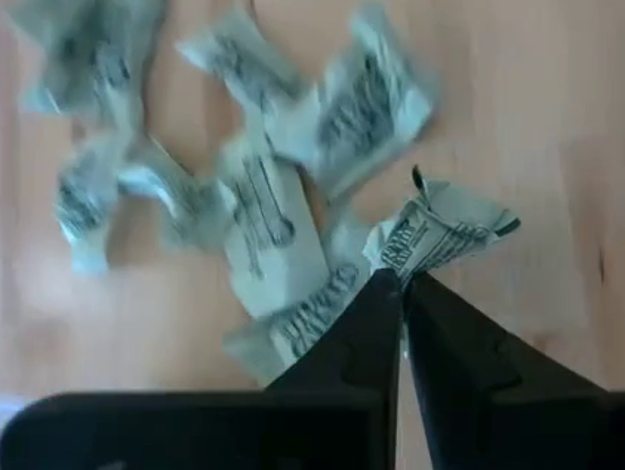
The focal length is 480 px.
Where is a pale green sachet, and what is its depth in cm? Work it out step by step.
Position in the image: (357, 120)
Edges: (302, 165), (405, 53)
Span in pixels = sqrt((405 - 302)**2 + (165 - 53)**2) = 152 px
Real span ~ 4.3 cm
Depth = focal length * real span / span in pixels = 480 * 4.3 / 152 = 13.6 cm
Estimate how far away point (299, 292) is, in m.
0.14
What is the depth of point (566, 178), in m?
0.13
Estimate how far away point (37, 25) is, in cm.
17.1
